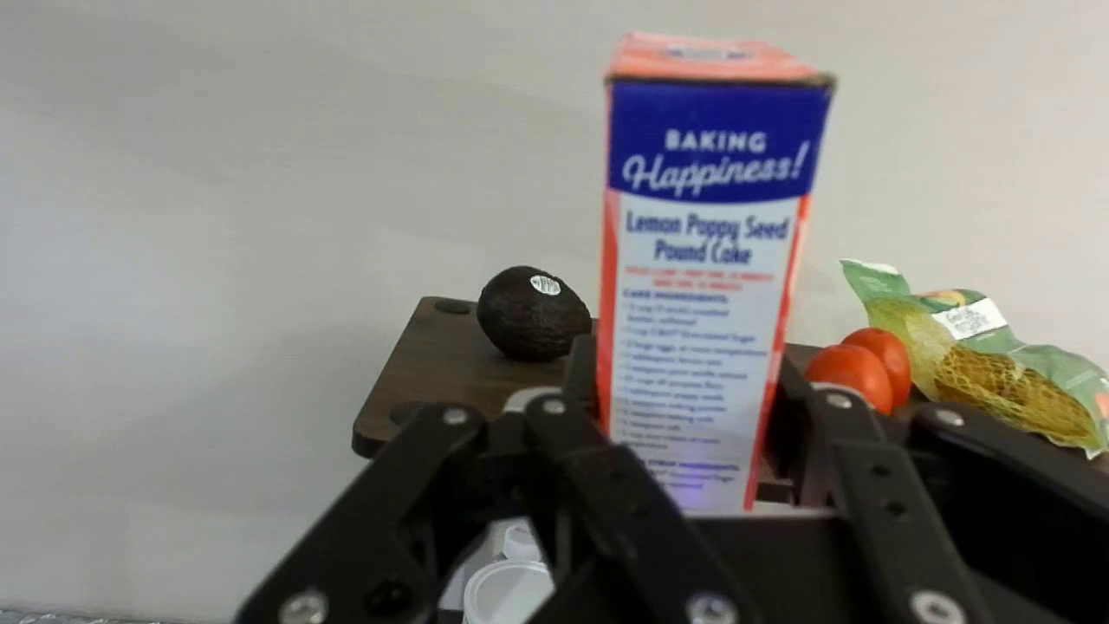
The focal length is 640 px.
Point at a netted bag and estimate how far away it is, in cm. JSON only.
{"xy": [996, 373], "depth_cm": 49.2}
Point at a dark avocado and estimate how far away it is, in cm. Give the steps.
Location: (533, 315)
Edge pixels: (496, 348), (564, 282)
Apparent span = √((564 - 496)² + (348 - 282)²) = 95 px
Actual span ≈ 6.9 cm
Distance from the camera = focal length × actual span / apparent span = 640 × 6.9 / 95 = 46.5 cm
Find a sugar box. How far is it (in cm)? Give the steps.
Location: (706, 277)
Edge pixels: (602, 254), (791, 290)
Apparent span = √((791 - 602)² + (290 - 254)²) = 192 px
Actual span ≈ 3.6 cm
Distance from the camera = focal length × actual span / apparent span = 640 × 3.6 / 192 = 12.0 cm
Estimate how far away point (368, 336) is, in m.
0.725
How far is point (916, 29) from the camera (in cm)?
68.0
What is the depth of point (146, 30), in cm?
62.7
